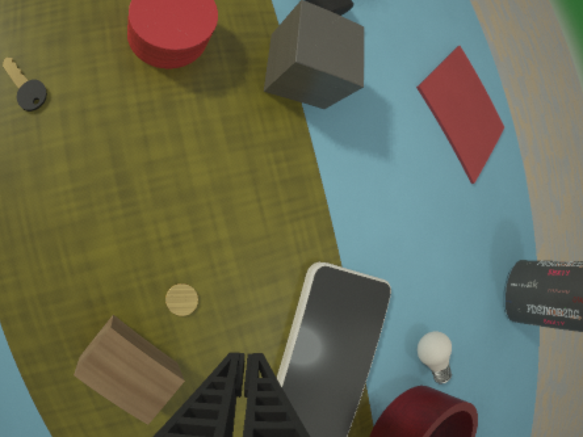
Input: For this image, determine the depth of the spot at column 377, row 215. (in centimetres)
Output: The spot at column 377, row 215 sits about 25.0 centimetres away.
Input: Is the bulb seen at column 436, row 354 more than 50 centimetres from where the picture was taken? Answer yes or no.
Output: no
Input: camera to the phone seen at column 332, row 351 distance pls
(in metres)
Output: I'd estimate 0.219 metres.
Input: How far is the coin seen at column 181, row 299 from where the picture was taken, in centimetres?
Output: Close to 18.3 centimetres.
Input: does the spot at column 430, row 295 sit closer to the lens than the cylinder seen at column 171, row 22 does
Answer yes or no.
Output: no
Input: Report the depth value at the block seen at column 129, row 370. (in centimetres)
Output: Roughly 14.5 centimetres.
